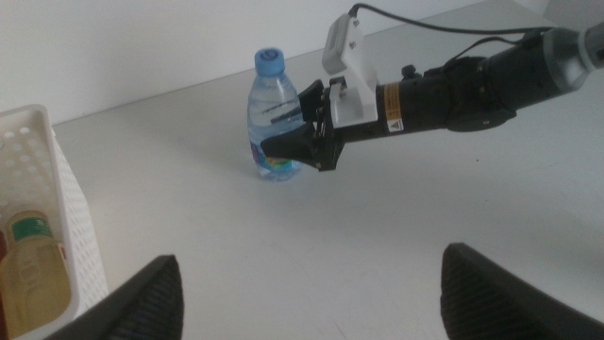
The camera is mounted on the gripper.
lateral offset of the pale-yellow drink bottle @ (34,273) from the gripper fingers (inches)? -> left: 9.5in
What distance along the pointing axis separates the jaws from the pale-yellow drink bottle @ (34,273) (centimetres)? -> 22.1cm
